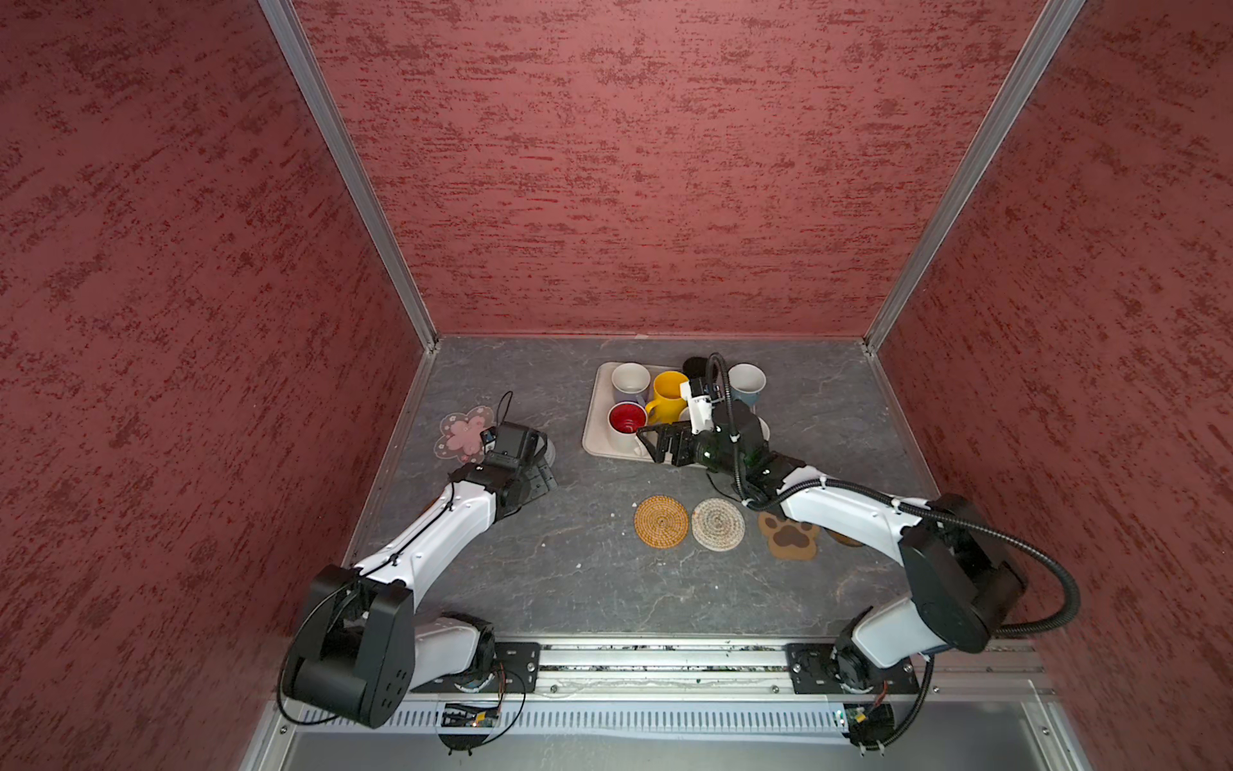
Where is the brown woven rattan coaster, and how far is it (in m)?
(661, 522), 0.918 m
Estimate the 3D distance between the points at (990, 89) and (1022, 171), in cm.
15.4
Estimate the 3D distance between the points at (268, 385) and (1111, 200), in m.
1.266
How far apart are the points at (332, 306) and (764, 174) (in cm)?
87.0
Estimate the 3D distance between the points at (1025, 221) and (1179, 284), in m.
0.270
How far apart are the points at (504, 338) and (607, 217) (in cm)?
45.2
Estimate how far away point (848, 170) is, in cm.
91.0
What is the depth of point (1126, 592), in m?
0.633
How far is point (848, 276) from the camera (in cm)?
111.4
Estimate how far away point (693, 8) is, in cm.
71.1
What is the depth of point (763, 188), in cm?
94.0
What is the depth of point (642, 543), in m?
0.892
